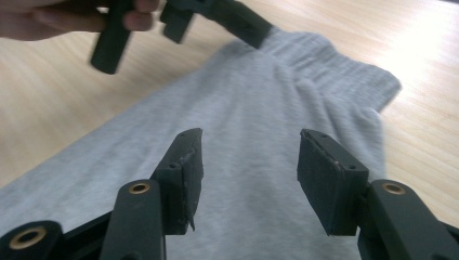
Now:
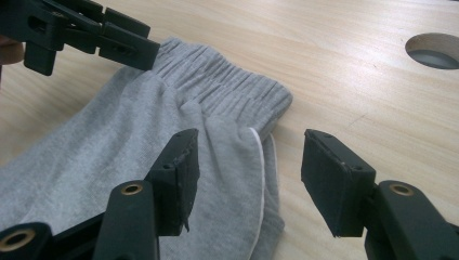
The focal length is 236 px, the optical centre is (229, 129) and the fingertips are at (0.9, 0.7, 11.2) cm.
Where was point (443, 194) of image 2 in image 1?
out of view
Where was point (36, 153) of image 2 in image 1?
[144, 109]
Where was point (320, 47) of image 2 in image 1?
[400, 47]
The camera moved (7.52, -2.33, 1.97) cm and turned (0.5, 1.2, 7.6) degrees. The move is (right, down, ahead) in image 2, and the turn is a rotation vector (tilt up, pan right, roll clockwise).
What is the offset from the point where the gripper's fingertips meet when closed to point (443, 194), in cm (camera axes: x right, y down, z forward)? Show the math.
Match in image 1: out of view, so can't triangulate
Depth by eye ~ 13.6 cm
Right of the camera ~ 12.5 cm
Down from the camera ~ 3.8 cm
From the fingertips = (right, down, depth) - fingertips = (12.5, 3.8, 13.6) - (0.9, 0.7, 11.2) = (11.6, 3.1, 2.4) cm
Is that point where the fingertips would close? no
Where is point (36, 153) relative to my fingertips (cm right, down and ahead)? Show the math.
Match in image 1: (144, 109)
Lens distortion: small
With the camera's turn undone = (144, 109) rotated by (-0.5, -1.2, -7.6) degrees = (137, 123)
Shift in x = 137 - 36 = 101 px
Pixels from centre = 137 - 229 = -92 px
Depth = (focal length * move right - pixels from centre * move ahead) / shift = (236 * 7.52 - (-92) * 1.97) / 101 = (1774.72 - (-181.24)) / 101 = 1955.96 / 101 = 19.4 cm
Right of the camera = (x - centre x) * depth / focal length = (36 - 229) * 19.4 / 236 = -15.9 cm
Down from the camera = (y - centre y) * depth / focal length = (153 - 129) * 19.4 / 236 = 2.0 cm
From the fingertips = (right, down, depth) - fingertips = (-15.9, 2.0, 19.4) - (0.9, 0.7, 11.2) = (-16.8, 1.3, 8.2) cm
Is that point where the fingertips would close? no
